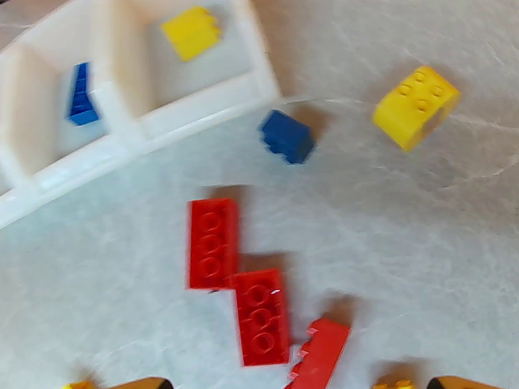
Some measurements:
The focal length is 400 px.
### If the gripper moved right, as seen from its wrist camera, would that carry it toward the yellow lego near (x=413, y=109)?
yes

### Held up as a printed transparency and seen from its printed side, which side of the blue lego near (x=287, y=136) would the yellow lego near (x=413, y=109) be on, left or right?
right

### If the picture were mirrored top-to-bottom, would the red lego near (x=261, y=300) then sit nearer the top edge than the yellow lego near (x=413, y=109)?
yes

